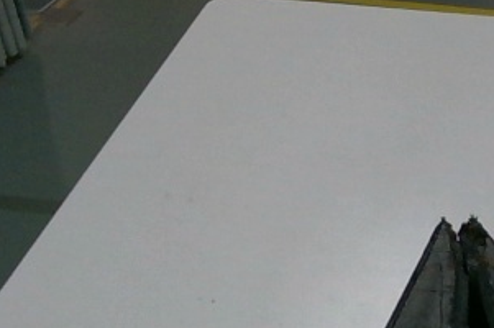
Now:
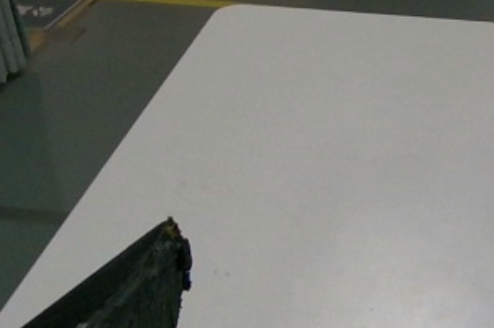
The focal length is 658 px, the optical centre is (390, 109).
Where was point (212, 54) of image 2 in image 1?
[204, 50]
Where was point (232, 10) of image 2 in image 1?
[226, 2]
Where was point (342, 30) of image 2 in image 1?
[341, 24]
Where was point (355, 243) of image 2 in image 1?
[352, 265]
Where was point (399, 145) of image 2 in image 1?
[401, 153]
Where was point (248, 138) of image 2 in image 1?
[240, 144]
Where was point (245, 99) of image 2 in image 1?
[237, 100]
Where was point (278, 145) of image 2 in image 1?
[271, 152]
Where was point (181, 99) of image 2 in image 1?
[169, 99]
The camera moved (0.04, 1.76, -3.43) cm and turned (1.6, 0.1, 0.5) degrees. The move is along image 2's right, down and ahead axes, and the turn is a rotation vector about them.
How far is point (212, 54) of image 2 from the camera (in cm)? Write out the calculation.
Same point in image 1: (204, 50)
Lens distortion: small
With the camera's turn undone = (204, 50) rotated by (-1.6, -0.1, -0.5) degrees = (203, 70)
Disparity in y = 70 - 54 = 16 px
Pixels from centre = 70 - 109 = -39 px
Depth = (focal length × move down - pixels from centre × move ahead) / disparity = (658 × 1.76 - (-39) × (-3.43)) / 16 = (1158.08 - 133.77) / 16 = 1024.31 / 16 = 64.0 cm
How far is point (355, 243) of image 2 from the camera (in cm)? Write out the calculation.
Same point in image 1: (352, 265)
Lens distortion: small
With the camera's turn undone = (352, 265) rotated by (-1.6, -0.1, -0.5) degrees = (352, 285)
Disparity in y = 285 - 243 = 42 px
Pixels from centre = 285 - 109 = 176 px
Depth = (focal length × move down - pixels from centre × move ahead) / disparity = (658 × 1.76 - 176 × (-3.43)) / 42 = (1158.08 - (-603.68)) / 42 = 1761.76 / 42 = 41.9 cm
